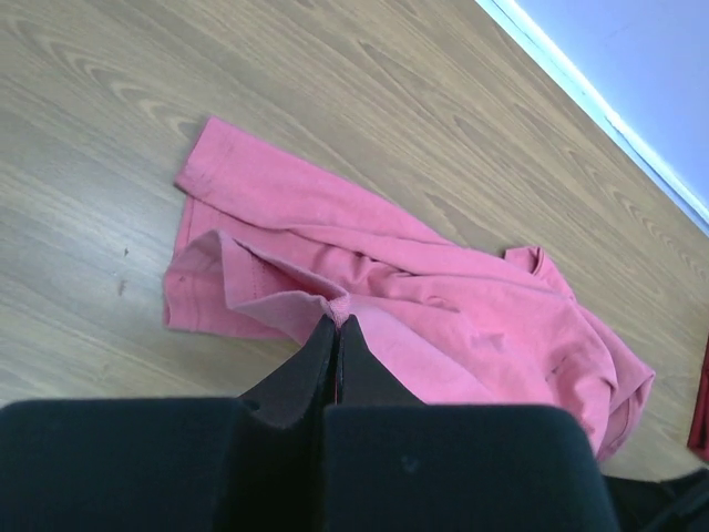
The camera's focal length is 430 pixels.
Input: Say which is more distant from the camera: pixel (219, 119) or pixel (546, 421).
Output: pixel (219, 119)
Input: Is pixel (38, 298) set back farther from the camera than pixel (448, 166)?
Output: nope
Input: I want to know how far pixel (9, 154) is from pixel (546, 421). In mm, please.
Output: 367mm
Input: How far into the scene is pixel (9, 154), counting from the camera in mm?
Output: 287mm
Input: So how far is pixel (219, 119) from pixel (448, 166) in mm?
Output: 227mm
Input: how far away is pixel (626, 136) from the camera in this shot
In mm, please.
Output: 576mm
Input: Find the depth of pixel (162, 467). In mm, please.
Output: 31mm
